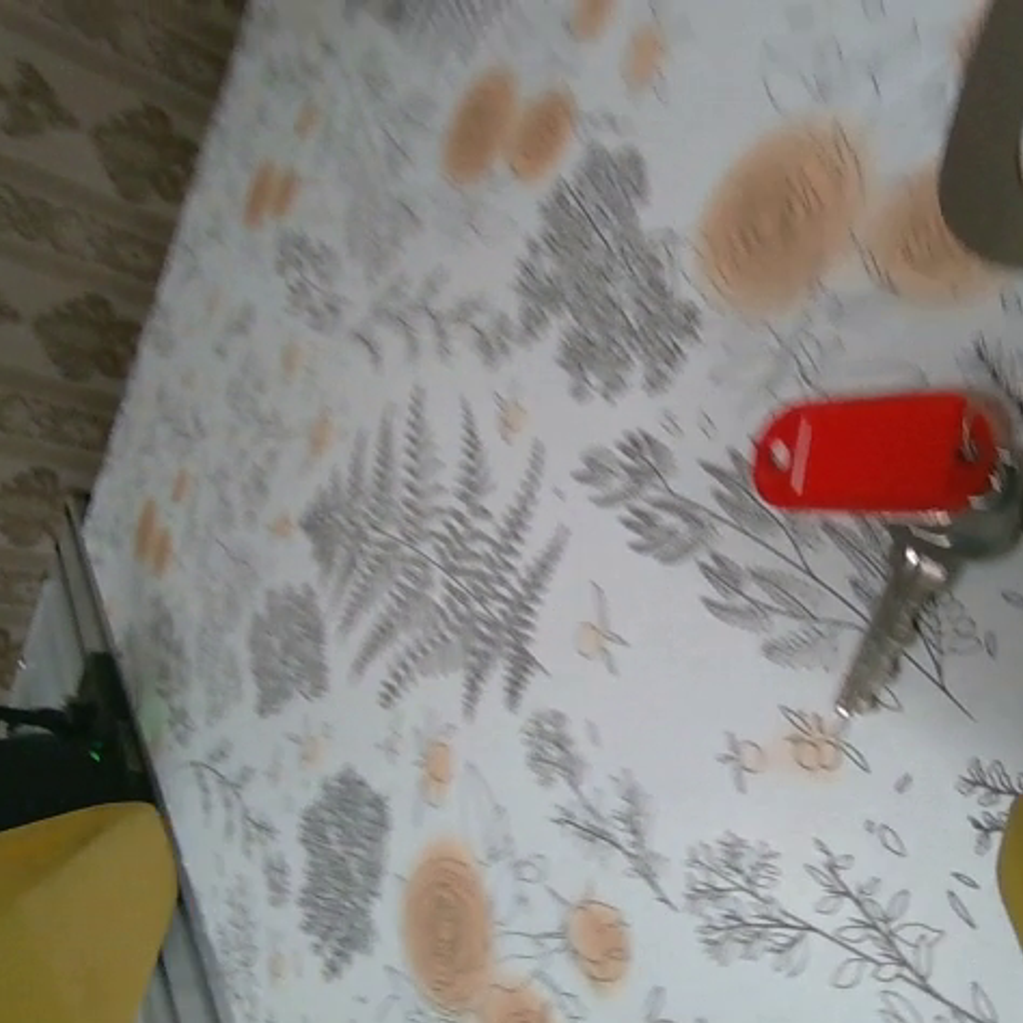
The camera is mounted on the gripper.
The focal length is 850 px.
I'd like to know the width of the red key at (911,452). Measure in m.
About 0.021m
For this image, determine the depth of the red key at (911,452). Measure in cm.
About 14.4cm
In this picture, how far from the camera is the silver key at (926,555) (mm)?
About 143mm
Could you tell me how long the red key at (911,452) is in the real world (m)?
About 0.046m
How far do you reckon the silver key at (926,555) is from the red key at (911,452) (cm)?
About 1.8cm
